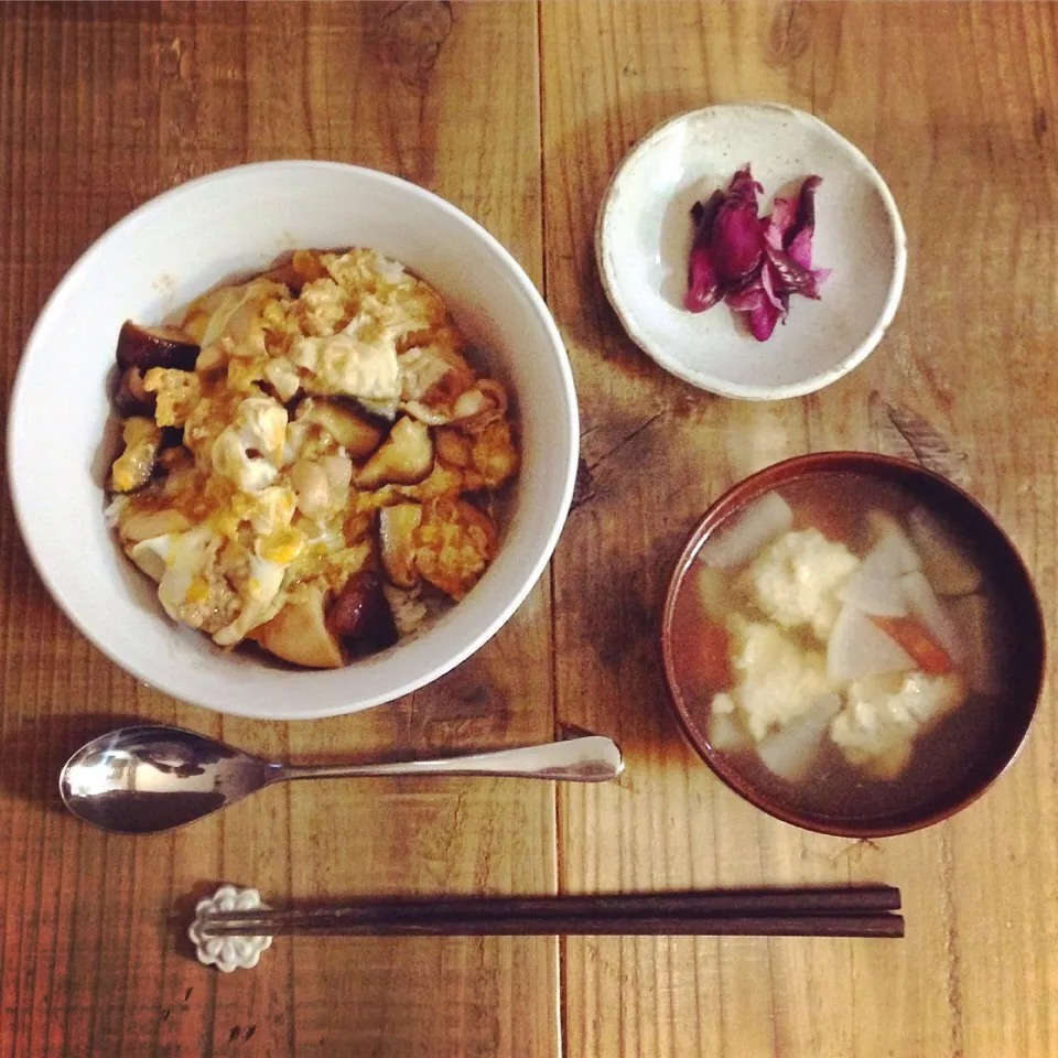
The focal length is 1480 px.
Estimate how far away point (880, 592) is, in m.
0.491
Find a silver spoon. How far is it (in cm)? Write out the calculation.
Pixel: (226, 775)
Edges: (58, 784), (618, 757)
Span in the image = sqrt((618 - 58)**2 + (784 - 757)**2) = 561 px
Actual span ~ 18.3 cm
Depth = focal length * actual span / span in the image = 1480 * 18.3 / 561 = 48.3 cm
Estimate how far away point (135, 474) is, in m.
0.457
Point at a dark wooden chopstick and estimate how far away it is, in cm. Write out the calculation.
Pixel: (598, 914)
Edges: (207, 919), (896, 908)
Span in the image = sqrt((896 - 207)**2 + (919 - 908)**2) = 689 px
Actual span ~ 22.3 cm
Depth = focal length * actual span / span in the image = 1480 * 22.3 / 689 = 47.9 cm
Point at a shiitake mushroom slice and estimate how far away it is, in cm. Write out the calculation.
Pixel: (344, 425)
Edges: (303, 402), (379, 444)
Span in the image = sqrt((379 - 303)**2 + (444 - 402)**2) = 87 px
Actual span ~ 2.7 cm
Depth = focal length * actual span / span in the image = 1480 * 2.7 / 87 = 45.9 cm
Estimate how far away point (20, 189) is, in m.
0.514
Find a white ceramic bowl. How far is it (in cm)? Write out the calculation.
Pixel: (193, 267)
Edges: (30, 553), (524, 276)
Span in the image = sqrt((524 - 30)**2 + (553 - 276)**2) = 566 px
Actual span ~ 17.2 cm
Depth = focal length * actual span / span in the image = 1480 * 17.2 / 566 = 45.0 cm
